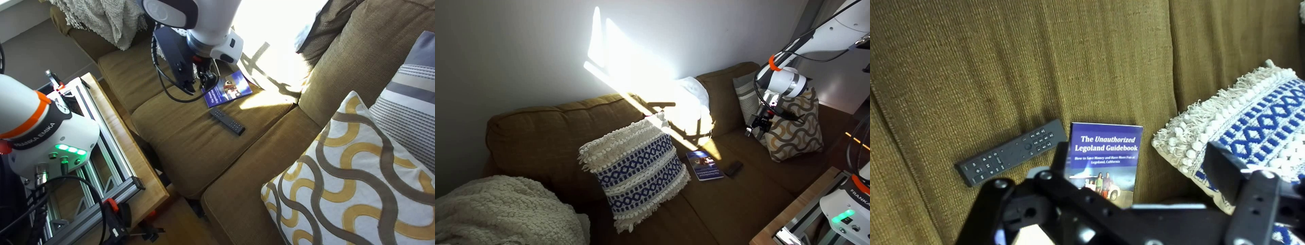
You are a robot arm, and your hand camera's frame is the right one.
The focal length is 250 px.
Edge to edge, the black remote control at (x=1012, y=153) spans 0.042 m.
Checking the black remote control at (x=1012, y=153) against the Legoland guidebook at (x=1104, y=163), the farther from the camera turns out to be the Legoland guidebook.
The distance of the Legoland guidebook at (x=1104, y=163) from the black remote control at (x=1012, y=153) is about 0.182 m.
